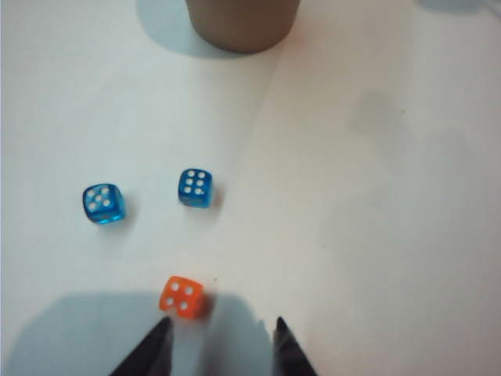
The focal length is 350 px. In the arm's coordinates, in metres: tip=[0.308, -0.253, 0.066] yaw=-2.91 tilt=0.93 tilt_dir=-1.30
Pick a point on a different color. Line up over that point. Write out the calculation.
Different color: pixel (182, 296)
Spot straight below the gripper: (233, 335)
Error right in the picture ~ -0.016 m
Error up in the picture ~ 0.011 m
Picture right, in the arm's axes = (cos(yaw), sin(yaw)) = (cos(-2.91), sin(-2.91)) = (-0.973, -0.230)
Picture up, in the arm's axes = (-sin(yaw), cos(yaw)) = (0.230, -0.973)
Move = error right * picture right + error up * picture up = -0.016 * (-0.973, -0.230) + 0.011 * (0.230, -0.973) = (0.018, -0.007) m
New position = tip + move = (0.308, -0.253) + (0.018, -0.007) = (0.326, -0.260) m
Length of the move = sqrt(0.018**2 + (-0.007)**2) = 0.019 m
Already lined up (within 0.02 m)? 0.019 < 0.02, so yes
